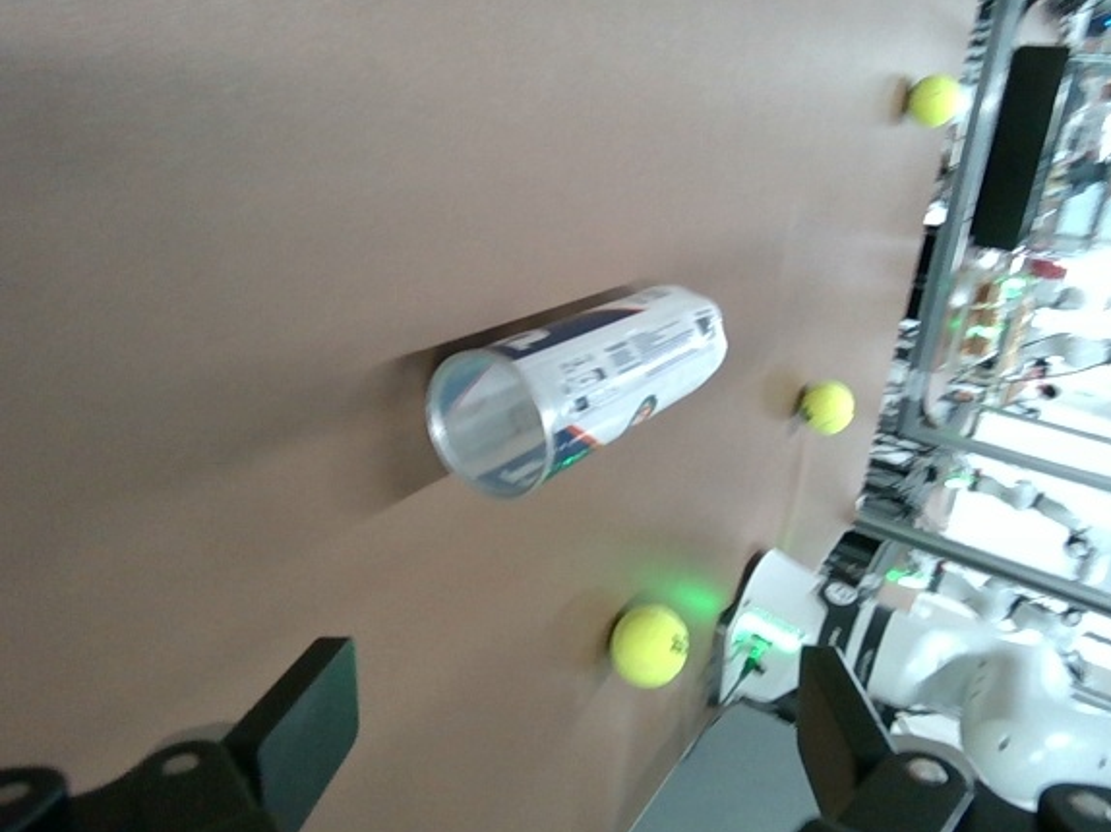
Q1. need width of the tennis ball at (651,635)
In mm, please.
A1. That'd be about 66 mm.

